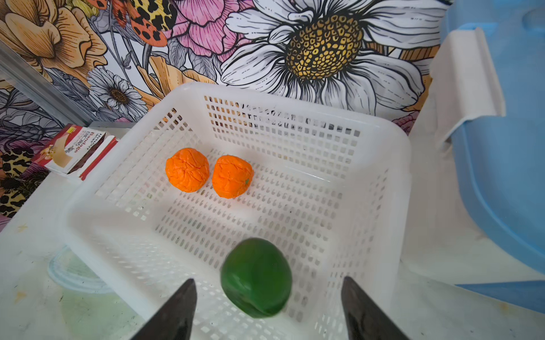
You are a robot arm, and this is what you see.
In this photo, is the gripper on the left or the right side of the white basket @ x=324, y=201? Return JSON.
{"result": "left"}
Is the gripper located left or right of the orange fruit @ x=188, y=168 in the camera view? Return JSON.
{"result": "right"}
Imagine the robot picked up the green fruit @ x=256, y=272 and placed it at the orange fruit @ x=188, y=168. Would it have moved the object closer to the camera or farther from the camera? Return JSON.
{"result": "farther"}
